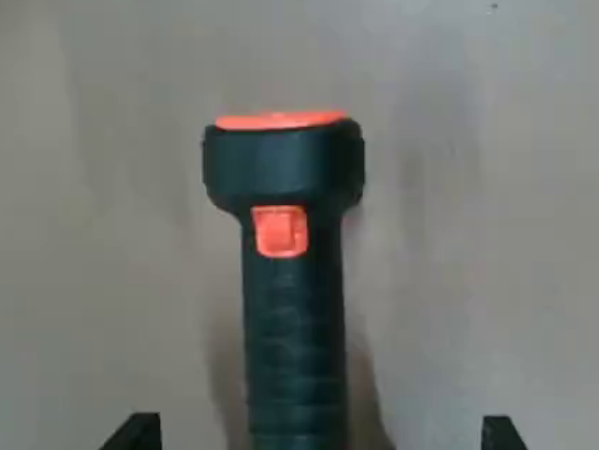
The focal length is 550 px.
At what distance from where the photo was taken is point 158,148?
229 millimetres

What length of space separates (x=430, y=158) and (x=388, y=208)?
0.03 meters

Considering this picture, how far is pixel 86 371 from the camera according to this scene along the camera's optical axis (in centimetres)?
24.5

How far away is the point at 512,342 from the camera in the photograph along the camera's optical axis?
215 mm

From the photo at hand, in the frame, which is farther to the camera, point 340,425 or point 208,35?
point 208,35

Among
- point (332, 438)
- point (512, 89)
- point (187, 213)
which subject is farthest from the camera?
point (187, 213)

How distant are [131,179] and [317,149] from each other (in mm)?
110

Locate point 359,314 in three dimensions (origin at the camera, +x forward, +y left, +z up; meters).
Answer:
(0.224, -0.025, -0.037)

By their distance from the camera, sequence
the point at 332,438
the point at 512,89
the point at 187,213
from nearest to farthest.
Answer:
the point at 332,438, the point at 512,89, the point at 187,213

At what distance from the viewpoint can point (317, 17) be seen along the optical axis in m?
0.21

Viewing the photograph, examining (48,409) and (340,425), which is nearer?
(340,425)

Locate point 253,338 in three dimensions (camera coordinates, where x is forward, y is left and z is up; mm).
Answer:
(165, 13, -34)

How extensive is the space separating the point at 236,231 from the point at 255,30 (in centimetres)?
8.0

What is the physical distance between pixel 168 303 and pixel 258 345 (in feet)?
0.28

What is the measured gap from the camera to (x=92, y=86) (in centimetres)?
23.1

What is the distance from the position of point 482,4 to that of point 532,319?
12.5 cm

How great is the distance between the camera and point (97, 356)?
243 millimetres

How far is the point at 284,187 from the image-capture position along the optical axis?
5.95 inches

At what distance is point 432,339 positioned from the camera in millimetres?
220

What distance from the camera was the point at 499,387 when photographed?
218mm

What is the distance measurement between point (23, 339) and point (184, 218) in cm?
9.2

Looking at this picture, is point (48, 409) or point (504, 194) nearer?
point (504, 194)

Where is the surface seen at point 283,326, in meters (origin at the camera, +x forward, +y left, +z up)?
(0.160, 0.004, -0.030)
